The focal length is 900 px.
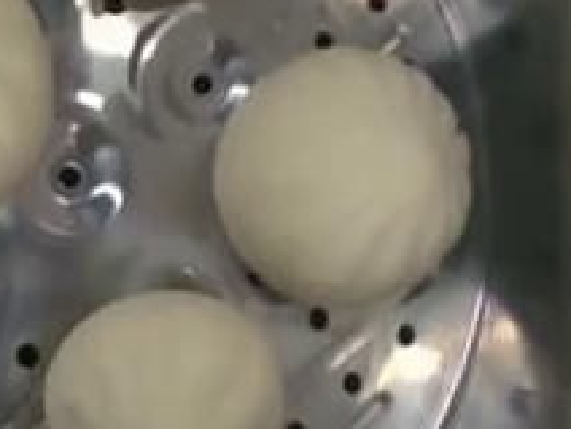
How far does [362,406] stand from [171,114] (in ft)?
0.344

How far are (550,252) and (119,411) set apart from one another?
0.405 feet

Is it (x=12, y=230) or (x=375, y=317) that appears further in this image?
(x=375, y=317)

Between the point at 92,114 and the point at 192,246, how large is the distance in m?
0.048

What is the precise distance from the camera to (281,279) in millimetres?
253

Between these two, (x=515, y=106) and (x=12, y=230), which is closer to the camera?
(x=12, y=230)

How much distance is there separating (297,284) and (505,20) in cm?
9.6

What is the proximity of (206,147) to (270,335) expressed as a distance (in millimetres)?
59

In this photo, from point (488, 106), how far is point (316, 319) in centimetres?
8.1

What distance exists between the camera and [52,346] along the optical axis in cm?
24.3

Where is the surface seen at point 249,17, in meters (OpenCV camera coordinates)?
(-0.012, -0.060, 0.279)

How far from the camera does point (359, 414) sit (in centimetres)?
27.5

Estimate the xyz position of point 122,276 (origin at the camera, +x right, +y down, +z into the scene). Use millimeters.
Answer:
(-47, 18, 254)

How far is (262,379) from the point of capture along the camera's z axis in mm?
248

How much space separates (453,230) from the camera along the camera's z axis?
0.257 meters

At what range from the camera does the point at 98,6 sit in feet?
0.853

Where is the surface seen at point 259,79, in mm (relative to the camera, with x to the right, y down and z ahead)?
(-9, -41, 278)

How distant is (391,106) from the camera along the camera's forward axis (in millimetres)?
244

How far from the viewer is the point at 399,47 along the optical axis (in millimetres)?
293

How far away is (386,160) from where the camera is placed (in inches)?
9.47
